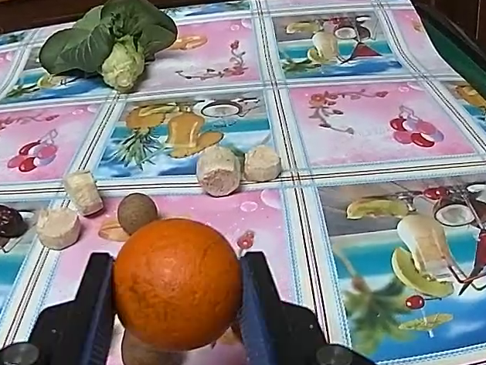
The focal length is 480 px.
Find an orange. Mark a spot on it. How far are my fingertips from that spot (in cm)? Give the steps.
Where the fingertips would meet: pixel (176, 279), depth ≈ 12.9 cm
Orange: pixel (176, 271), depth ≈ 10.0 cm
Forward = object depth - fingertip depth = 10.0 - 12.9 = -2.9 cm
Right of the fingertips ≈ 0.0 cm
Down from the fingertips ≈ -1.0 cm
Straight-line distance = √(forward² + right² + down²) = √((-2.9)² + 0.0² + (-1.0)²) = 3.1 cm
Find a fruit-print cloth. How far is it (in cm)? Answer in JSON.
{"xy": [433, 243], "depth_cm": 22.0}
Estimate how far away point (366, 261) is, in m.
0.220
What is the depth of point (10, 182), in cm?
32.9
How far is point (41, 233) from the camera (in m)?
0.256
